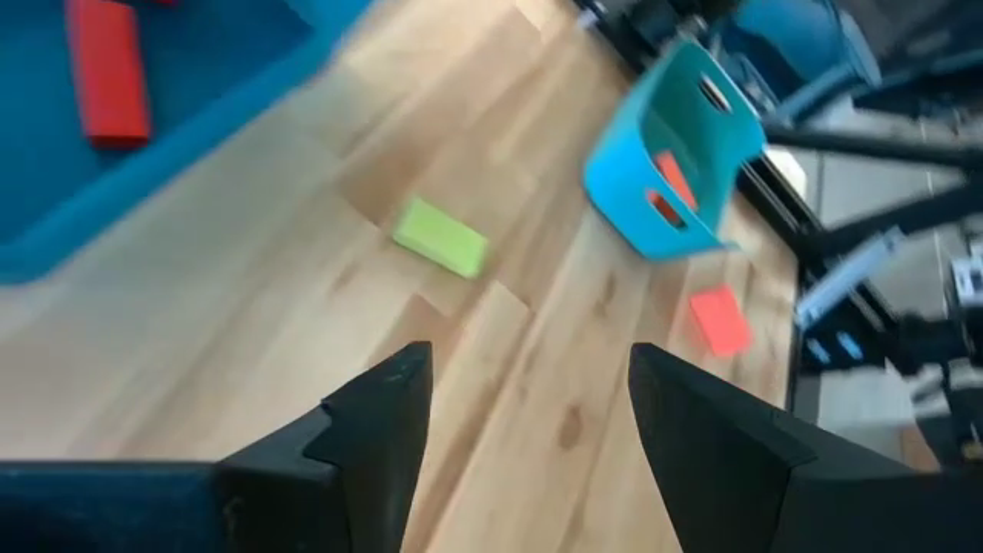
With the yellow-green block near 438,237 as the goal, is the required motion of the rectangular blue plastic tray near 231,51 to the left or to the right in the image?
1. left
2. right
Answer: 2
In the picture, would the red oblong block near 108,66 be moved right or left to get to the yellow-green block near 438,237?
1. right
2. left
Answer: 1
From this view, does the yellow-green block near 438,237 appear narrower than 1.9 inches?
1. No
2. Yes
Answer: 2
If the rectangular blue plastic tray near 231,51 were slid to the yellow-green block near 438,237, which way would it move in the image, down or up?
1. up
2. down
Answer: 2
